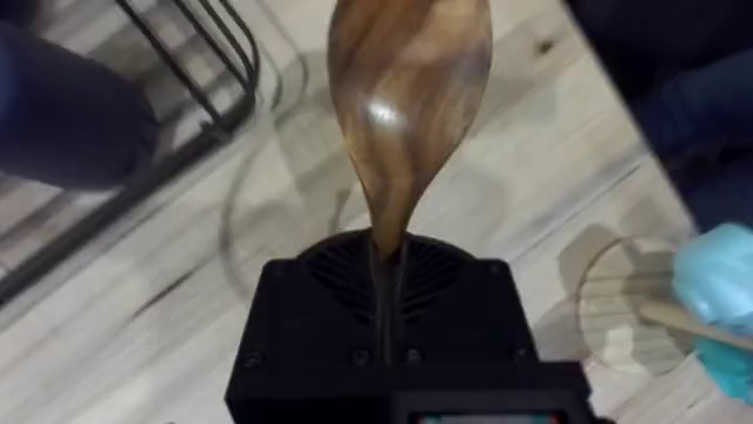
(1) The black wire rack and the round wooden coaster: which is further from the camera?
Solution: the round wooden coaster
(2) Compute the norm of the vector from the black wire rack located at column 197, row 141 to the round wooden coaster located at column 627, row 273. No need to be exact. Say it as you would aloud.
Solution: three hundred twelve millimetres
